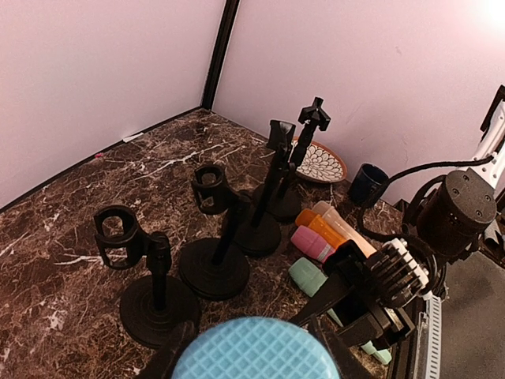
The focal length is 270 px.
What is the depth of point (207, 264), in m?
0.400
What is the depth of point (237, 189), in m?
0.583
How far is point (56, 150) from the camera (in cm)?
46.1
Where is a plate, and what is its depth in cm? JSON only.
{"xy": [319, 162], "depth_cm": 75.0}
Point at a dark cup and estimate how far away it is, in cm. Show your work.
Pixel: (367, 184)
Edges: (355, 174), (374, 192)
Apparent size = √((374 - 355)² + (192 - 174)²) = 26 px
True size ≈ 6.5 cm
Depth = focal length × true size / apparent size = 270 × 6.5 / 26 = 67.5 cm
